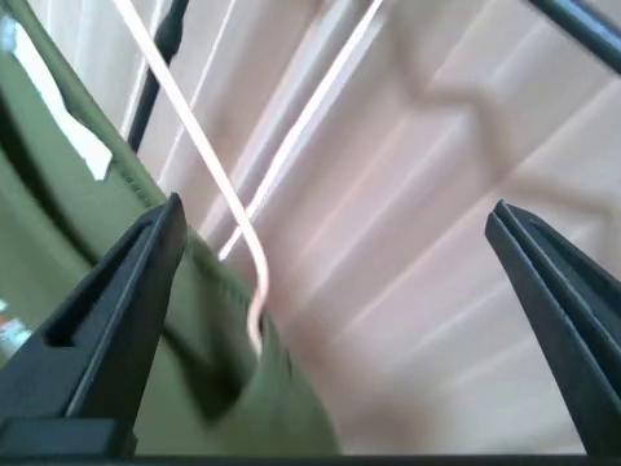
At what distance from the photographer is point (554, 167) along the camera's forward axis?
51.1cm

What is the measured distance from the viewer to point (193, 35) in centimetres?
73.7

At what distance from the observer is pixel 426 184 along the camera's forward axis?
59.5cm

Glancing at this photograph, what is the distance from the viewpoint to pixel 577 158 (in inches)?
19.42

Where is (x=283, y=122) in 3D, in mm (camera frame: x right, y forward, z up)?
(-43, 698, 184)

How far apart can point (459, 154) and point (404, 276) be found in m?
0.212

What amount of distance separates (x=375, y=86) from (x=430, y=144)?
0.112m

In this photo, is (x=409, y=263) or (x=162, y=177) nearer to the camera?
(x=409, y=263)

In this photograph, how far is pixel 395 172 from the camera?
61.2 centimetres

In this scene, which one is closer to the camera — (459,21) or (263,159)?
(459,21)

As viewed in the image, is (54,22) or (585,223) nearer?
(585,223)

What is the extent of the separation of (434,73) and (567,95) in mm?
156

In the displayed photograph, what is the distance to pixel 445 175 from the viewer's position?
57.8cm

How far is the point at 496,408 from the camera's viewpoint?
672 mm

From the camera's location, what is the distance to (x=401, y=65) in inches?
21.92

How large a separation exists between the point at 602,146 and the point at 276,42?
454mm

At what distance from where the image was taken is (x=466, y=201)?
0.577 meters

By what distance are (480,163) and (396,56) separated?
181mm

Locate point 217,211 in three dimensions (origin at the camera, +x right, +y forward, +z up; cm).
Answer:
(-19.5, 88.9, 4.5)

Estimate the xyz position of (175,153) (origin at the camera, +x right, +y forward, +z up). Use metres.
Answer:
(-0.289, 0.896, 0.170)

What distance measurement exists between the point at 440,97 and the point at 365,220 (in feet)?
0.702
